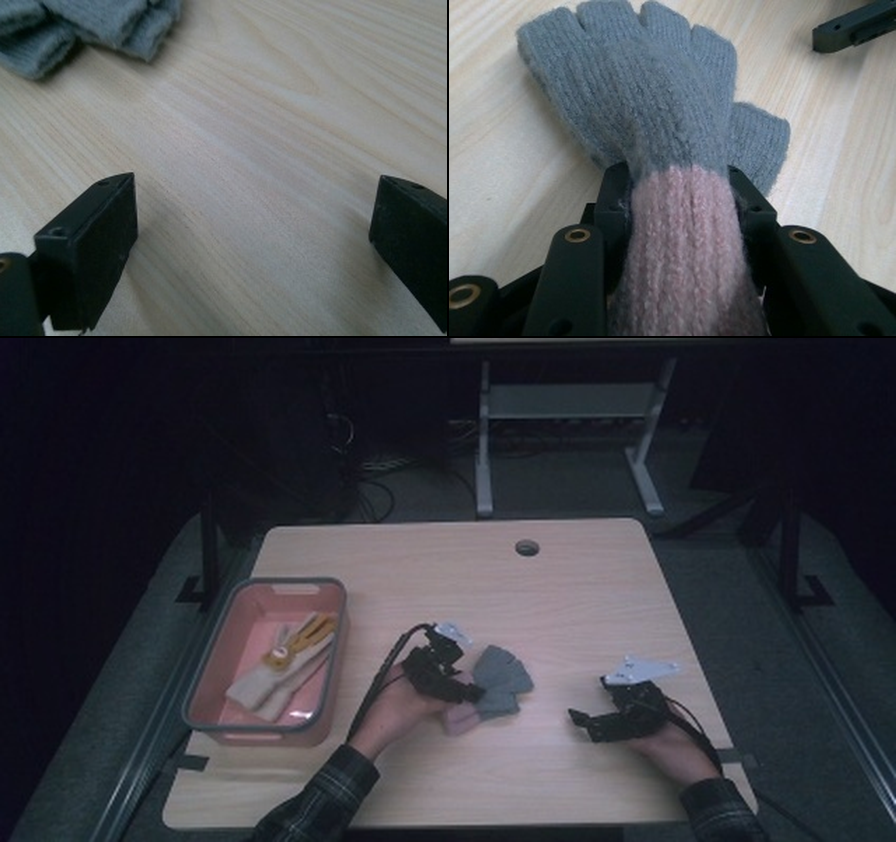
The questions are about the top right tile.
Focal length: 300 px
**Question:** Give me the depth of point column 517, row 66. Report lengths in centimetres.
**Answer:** 13.5 cm.

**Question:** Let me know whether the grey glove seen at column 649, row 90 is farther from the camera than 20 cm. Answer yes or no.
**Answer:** No.

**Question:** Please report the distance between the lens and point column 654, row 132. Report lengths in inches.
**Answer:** 3.5 in.

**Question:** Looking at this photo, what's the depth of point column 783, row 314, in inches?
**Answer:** 2.6 in.

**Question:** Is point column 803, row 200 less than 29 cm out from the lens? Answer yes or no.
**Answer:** Yes.

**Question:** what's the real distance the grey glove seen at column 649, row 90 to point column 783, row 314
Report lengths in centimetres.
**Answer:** 6.9 cm.

